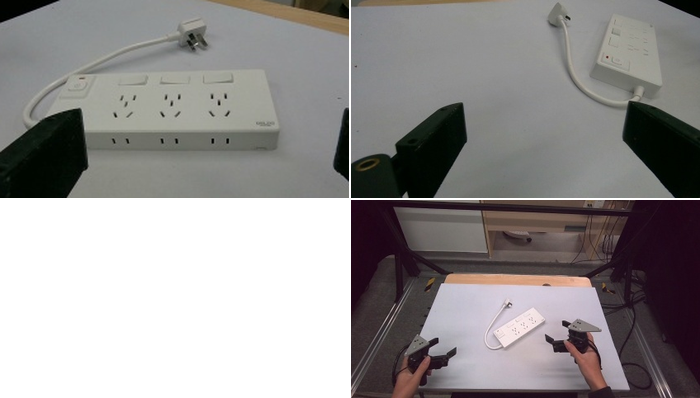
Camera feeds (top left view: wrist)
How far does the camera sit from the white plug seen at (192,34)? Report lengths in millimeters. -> 351 mm.
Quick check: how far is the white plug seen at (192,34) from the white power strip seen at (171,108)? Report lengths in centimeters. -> Just about 14.2 cm.
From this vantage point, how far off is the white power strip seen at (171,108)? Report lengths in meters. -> Maybe 0.246 m.
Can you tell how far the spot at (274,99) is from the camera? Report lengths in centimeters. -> Around 27.5 cm.
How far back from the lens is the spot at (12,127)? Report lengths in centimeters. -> It's about 28.7 cm away.
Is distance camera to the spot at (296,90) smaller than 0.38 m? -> Yes.
